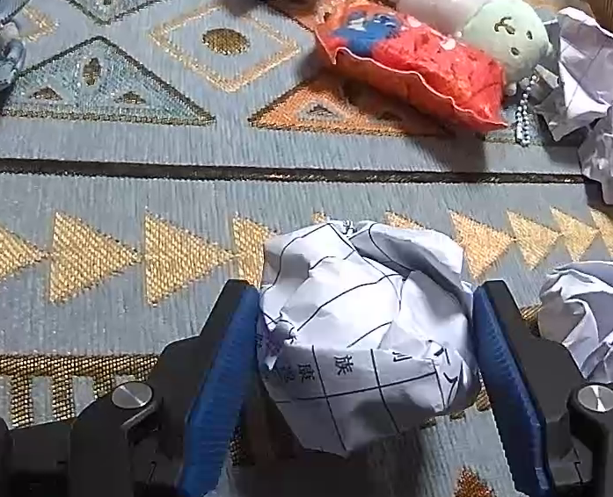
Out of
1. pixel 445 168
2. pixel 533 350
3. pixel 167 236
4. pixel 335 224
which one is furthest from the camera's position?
pixel 445 168

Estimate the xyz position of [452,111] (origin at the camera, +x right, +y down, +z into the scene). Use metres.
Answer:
(0.055, -0.051, 0.193)

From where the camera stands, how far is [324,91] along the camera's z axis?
0.203 metres

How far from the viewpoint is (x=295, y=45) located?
21.1 centimetres

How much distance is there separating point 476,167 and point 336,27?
80 mm

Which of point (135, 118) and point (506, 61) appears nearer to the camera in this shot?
point (135, 118)

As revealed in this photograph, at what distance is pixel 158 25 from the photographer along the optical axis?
19.2cm

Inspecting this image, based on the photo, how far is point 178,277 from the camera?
145mm

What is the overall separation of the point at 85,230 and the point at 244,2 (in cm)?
13.1

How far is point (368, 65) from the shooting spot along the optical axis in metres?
0.193

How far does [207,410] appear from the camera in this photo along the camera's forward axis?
0.278 feet

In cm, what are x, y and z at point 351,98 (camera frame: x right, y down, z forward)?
(1.7, -5.9, 20.5)

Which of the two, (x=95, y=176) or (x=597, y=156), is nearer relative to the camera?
(x=95, y=176)

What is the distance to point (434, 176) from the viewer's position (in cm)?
19.8

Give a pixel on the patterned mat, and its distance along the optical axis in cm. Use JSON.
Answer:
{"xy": [17, 235], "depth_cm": 13.3}

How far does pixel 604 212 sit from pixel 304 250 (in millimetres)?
172

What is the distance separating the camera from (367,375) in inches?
3.87

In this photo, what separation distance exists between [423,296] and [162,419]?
60 mm
